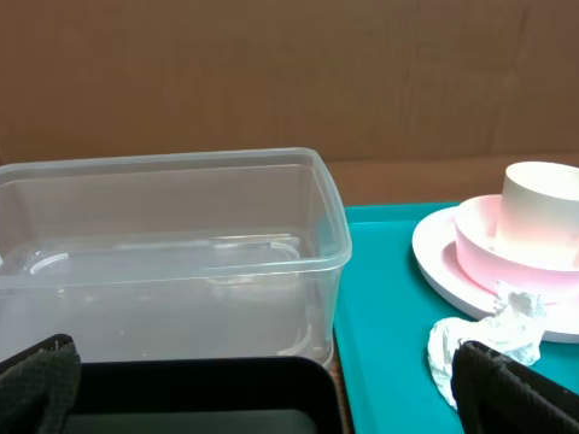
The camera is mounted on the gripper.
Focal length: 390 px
To measure how far the white tissue at x=509, y=330 is from the gripper, holding the tape's zero end at the white tissue at x=509, y=330, which way would the tape run as seen from the camera, right or left?
Left.
If this photo were flipped top-to-bottom, on which side would the bowl at x=554, y=281 appear, right or left?
Right.
